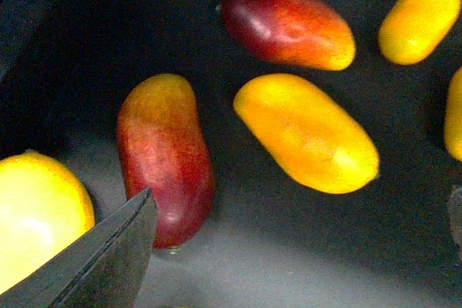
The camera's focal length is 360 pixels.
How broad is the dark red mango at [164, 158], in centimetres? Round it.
Around 6cm, I'd say.

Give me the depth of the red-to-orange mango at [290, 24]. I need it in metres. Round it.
Close to 0.27m.

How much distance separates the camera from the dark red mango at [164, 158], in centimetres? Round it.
22cm or so.

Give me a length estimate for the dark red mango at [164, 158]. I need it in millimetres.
I make the dark red mango at [164, 158] about 115mm.

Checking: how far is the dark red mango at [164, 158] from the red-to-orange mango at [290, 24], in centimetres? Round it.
Looks like 14cm.

